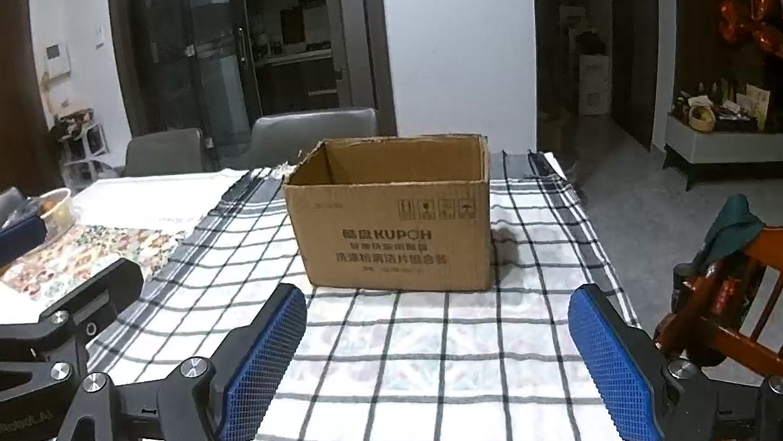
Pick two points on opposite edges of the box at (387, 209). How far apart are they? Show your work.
Real span ~ 20.9 cm
Edge pixels: (385, 137), (391, 291)
Apparent span = sqrt((391 - 385)**2 + (291 - 137)**2) = 154 px
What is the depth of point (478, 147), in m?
0.526
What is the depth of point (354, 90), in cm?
178.6
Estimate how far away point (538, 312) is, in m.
0.416
